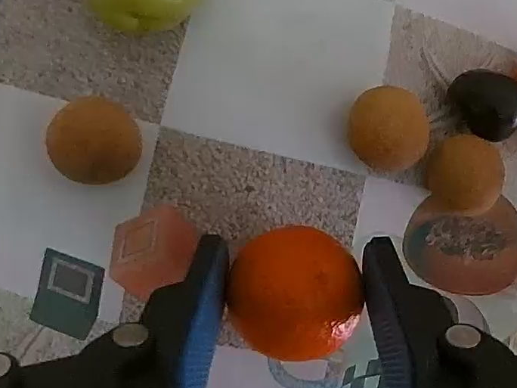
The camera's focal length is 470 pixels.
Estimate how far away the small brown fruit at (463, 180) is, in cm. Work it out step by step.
True span ≈ 2.4 cm
Edges: (462, 210), (467, 133)
Span in pixels = sqrt((467 - 462)^2 + (210 - 133)^2) = 77 px
Depth = focal length * true span / span in pixels = 470 * 2.4 / 77 = 14.6 cm
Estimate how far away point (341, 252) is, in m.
0.116
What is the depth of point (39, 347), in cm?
11.7
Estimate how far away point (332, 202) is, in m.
0.144
